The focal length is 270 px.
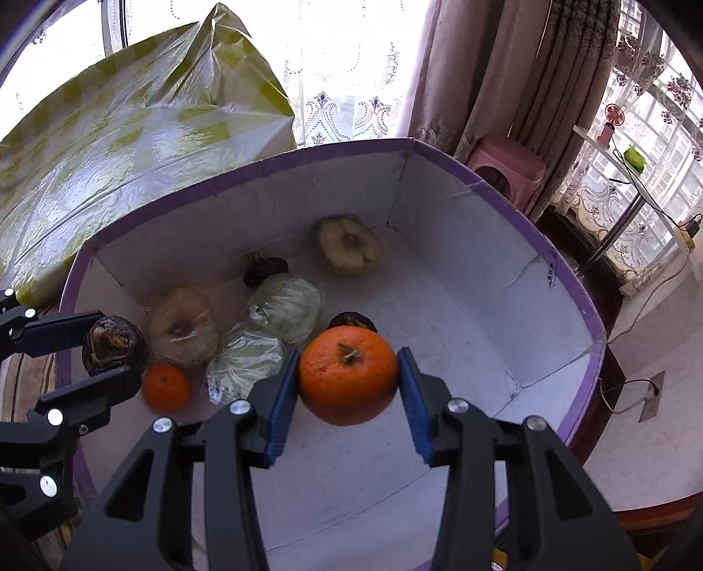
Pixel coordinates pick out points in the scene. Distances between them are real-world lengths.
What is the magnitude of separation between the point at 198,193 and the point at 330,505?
0.248 meters

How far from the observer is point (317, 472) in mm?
168

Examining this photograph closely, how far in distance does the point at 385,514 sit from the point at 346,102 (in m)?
1.109

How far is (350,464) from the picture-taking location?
17.4 centimetres

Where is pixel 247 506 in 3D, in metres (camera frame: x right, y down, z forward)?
(-0.024, 0.050, 0.044)

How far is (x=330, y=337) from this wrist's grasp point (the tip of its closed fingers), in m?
0.027

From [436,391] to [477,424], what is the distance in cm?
2.3

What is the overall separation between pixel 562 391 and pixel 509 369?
0.287ft

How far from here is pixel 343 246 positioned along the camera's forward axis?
0.804 feet

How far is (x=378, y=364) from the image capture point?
0.334ft

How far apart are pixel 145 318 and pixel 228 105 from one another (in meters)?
0.254

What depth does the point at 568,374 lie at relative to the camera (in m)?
0.142

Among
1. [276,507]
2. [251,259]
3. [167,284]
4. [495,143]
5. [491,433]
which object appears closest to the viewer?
[491,433]

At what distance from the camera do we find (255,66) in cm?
20.6

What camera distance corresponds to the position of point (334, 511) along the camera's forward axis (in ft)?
0.496

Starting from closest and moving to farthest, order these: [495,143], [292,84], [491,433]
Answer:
1. [491,433]
2. [292,84]
3. [495,143]

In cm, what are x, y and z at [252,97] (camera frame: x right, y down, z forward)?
(-10.5, -20.5, 22.2)

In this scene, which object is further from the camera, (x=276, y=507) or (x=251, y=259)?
(x=251, y=259)

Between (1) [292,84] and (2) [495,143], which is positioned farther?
(2) [495,143]

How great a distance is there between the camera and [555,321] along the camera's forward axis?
0.167m

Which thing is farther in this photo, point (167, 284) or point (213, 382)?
point (167, 284)

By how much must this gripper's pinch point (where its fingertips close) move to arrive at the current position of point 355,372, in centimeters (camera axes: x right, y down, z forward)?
(0.1, -0.5, -3.1)

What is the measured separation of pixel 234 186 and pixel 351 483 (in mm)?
238

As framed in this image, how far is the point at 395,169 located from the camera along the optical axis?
0.243 metres

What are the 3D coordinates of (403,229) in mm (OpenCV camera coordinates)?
(59, -67, 296)

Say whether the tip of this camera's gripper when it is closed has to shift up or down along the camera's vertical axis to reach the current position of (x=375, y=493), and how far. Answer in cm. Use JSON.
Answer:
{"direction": "down", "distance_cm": 11.8}

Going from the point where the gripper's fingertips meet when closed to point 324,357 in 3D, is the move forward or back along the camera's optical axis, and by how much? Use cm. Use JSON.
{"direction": "back", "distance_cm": 2.6}
